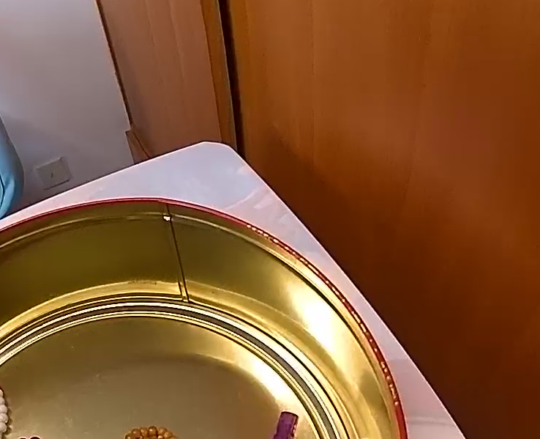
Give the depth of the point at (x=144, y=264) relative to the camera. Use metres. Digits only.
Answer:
0.256
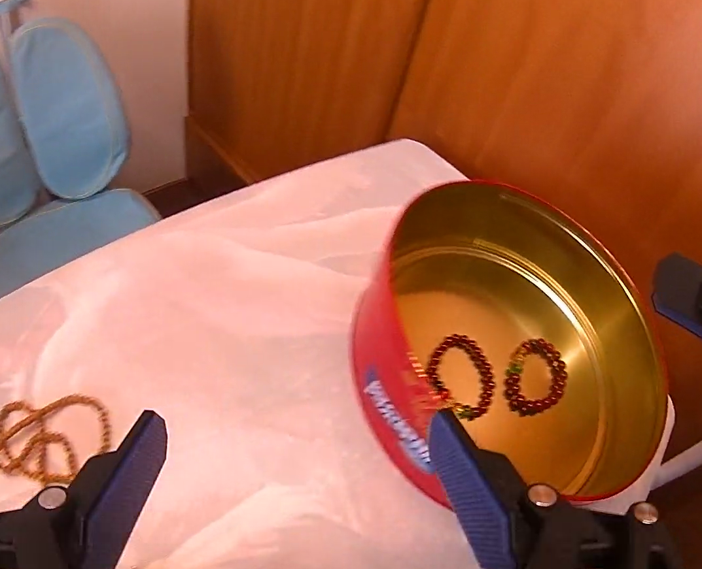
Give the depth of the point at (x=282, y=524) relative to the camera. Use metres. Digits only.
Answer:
0.206
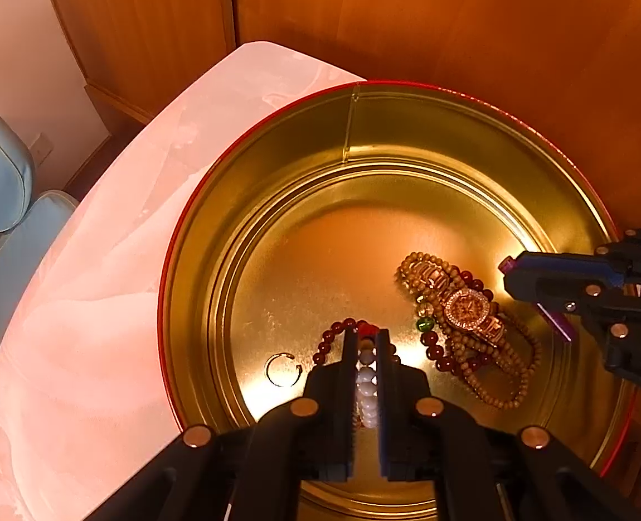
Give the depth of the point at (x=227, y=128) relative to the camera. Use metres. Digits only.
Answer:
0.265
